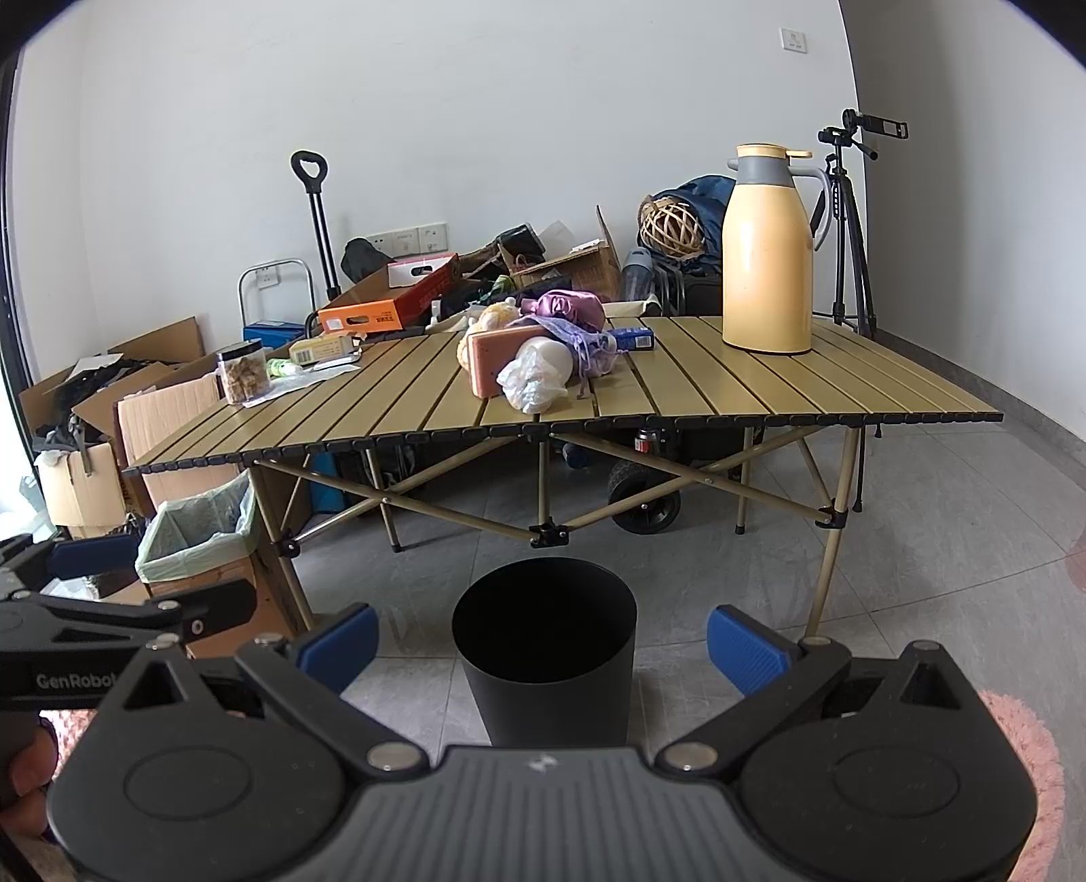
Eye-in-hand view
estimated depth of the jar @ (243,368) (cm) ... 71.0
the plastic wrapper @ (529,380) real width (cm) ... 5.8
the plastic wrapper @ (529,380) camera range (cm) ... 49.4
